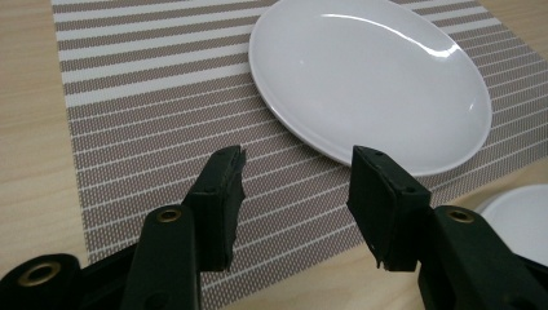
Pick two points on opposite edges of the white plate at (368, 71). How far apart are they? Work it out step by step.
Real span ≈ 19.7 cm
Opposite edges: (250, 62), (490, 103)
Span in pixels = √((490 - 250)² + (103 - 62)²) = 243 px
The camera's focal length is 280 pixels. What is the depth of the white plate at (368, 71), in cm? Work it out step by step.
Depth = focal length · real span / span in pixels = 280 · 19.7 / 243 = 22.7 cm
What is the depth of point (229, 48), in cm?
23.7
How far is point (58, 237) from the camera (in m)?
0.148
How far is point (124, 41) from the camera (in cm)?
22.3
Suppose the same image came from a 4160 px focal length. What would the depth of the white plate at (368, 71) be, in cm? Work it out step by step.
Depth = focal length · real span / span in pixels = 4160 · 19.7 / 243 = 337.3 cm
